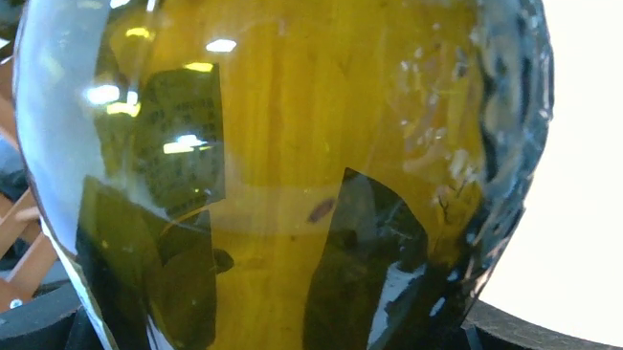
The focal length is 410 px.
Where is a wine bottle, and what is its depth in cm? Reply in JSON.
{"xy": [283, 120], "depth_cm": 5.5}
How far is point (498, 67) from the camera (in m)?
0.062
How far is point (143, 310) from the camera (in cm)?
6.6
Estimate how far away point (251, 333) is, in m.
0.064
